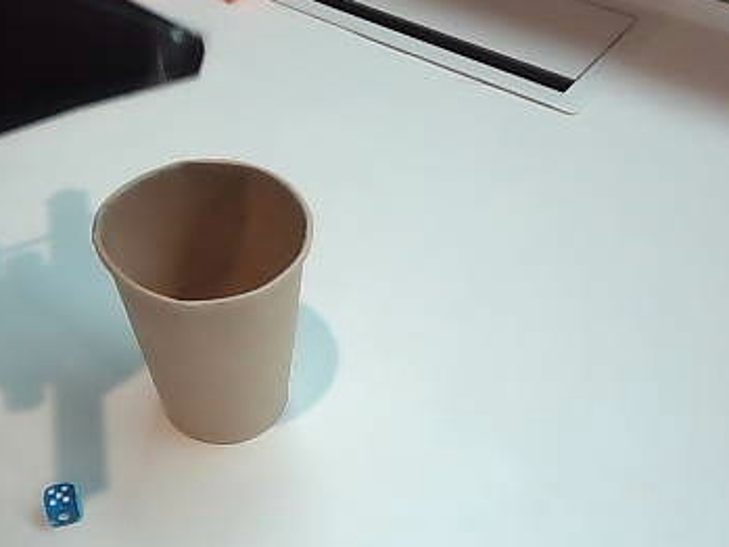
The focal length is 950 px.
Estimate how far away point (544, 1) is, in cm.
58.5
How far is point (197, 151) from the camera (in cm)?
50.5
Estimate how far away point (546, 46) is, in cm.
55.2
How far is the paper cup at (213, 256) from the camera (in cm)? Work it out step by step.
True size ≈ 10.7 cm
Endpoints: (174, 164), (280, 414)
Apparent size = √((280 - 174)² + (414 - 164)²) = 272 px
Distance from the camera = focal length × true size / apparent size = 950 × 10.7 / 272 = 37.4 cm
